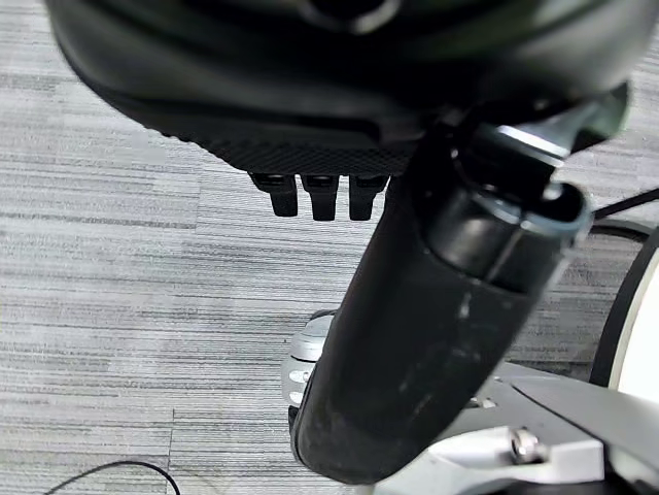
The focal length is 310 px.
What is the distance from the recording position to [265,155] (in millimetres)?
77

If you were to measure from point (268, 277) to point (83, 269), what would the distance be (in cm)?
34.3

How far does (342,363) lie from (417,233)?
42 mm

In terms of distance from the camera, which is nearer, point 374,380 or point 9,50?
point 374,380

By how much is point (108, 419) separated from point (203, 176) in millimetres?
481

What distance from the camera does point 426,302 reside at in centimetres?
6.3

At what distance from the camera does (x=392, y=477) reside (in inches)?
3.98

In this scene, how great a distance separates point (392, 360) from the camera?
0.071 metres

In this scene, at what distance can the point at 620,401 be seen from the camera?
12.0cm

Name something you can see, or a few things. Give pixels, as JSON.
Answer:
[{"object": "grey striped floor", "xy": [104, 206]}]

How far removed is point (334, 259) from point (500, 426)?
0.553 metres

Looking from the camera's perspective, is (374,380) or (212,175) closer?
(374,380)

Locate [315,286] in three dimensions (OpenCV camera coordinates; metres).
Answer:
(-0.057, 0.053, 0.631)

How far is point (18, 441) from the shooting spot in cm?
53.7

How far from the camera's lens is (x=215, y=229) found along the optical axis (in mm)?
631

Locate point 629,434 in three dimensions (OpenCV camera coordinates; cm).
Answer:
(8.8, 5.4, 9.5)

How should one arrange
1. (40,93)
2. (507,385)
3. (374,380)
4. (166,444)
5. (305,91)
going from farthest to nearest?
(40,93) > (166,444) > (507,385) > (374,380) > (305,91)

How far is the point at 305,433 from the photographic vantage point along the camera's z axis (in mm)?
101
